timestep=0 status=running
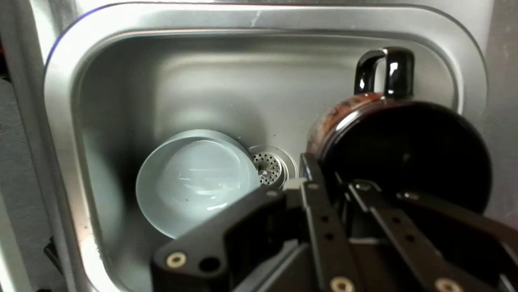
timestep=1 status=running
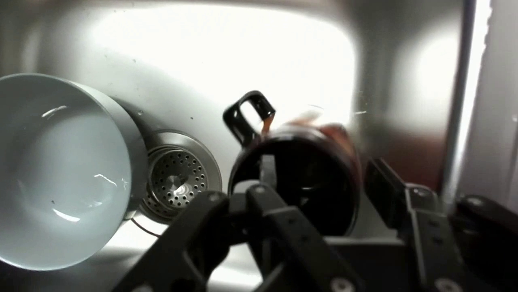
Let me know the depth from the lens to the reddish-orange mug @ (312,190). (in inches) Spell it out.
seven inches
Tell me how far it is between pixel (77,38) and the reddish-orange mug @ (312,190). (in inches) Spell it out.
eleven inches
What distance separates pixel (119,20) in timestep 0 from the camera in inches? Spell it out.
eleven inches
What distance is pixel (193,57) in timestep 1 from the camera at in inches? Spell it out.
twelve inches
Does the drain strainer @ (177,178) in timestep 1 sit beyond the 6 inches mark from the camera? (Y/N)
Y
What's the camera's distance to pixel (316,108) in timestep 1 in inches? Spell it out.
eleven inches
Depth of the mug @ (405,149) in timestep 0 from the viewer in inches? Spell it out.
seven inches
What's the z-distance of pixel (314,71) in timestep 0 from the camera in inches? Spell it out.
seventeen inches
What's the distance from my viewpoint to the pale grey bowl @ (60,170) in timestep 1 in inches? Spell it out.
thirteen inches
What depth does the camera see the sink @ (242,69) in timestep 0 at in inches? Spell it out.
seventeen inches
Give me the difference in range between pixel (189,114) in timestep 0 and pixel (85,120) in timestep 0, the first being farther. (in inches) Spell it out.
four inches
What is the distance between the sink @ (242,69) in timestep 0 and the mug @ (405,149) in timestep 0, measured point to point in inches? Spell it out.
eleven inches
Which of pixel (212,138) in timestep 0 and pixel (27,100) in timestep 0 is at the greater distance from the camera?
pixel (212,138) in timestep 0
